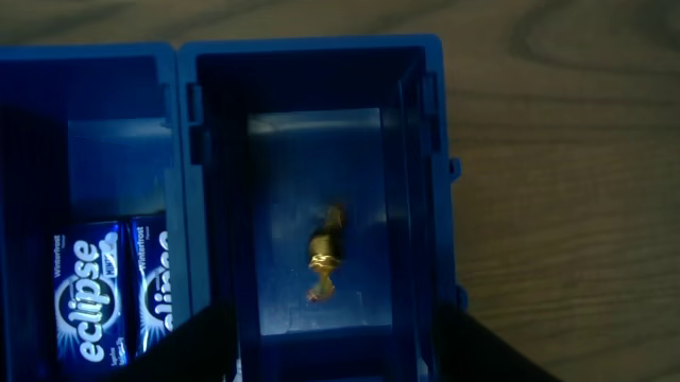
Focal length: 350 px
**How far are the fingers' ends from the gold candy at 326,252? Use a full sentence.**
The gap from the gripper tips to the gold candy at 326,252 is around 9.8 cm.

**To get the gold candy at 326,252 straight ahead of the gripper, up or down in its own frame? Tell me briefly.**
Go down.

